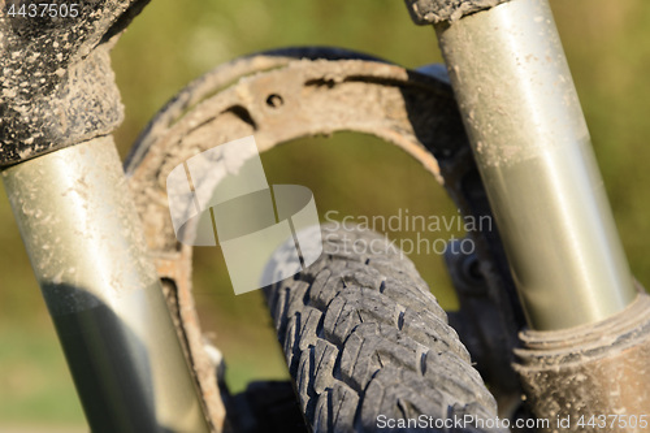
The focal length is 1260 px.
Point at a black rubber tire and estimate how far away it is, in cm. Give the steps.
Position in the image: (372, 342)
Opposite edges: (281, 249), (463, 431)
Size in the image = √((463 - 281)² + (431 - 249)²) = 257 px
Real size ≈ 9.0 cm
Depth = focal length · real size / size in the image = 1260 · 9.0 / 257 = 44.1 cm
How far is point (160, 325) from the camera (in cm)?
49.1
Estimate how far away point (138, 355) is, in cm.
48.1
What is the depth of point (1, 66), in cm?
44.6
